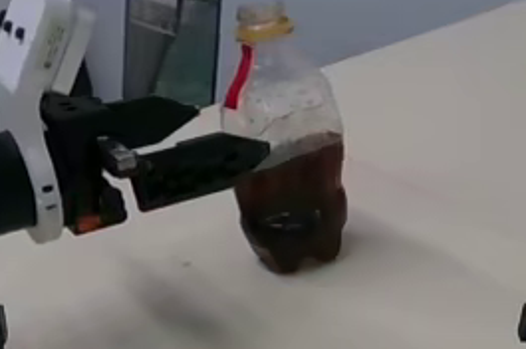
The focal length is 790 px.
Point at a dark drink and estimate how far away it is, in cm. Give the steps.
Location: (294, 207)
Edge pixels: (288, 145), (296, 270)
Size in pixels = sqrt((296 - 288)**2 + (270 - 145)**2) = 125 px
True size ~ 7.4 cm
Depth = focal length * true size / size in pixels = 790 * 7.4 / 125 = 46.8 cm
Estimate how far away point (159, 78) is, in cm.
87.0
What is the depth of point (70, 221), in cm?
37.3
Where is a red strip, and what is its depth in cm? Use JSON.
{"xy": [249, 56], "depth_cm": 41.9}
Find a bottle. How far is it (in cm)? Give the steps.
Location: (280, 102)
Edge pixels: (261, 6), (307, 261)
Size in pixels = sqrt((307 - 261)**2 + (261 - 6)**2) = 259 px
True size ~ 14.5 cm
Depth = focal length * true size / size in pixels = 790 * 14.5 / 259 = 44.2 cm
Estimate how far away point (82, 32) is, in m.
0.344
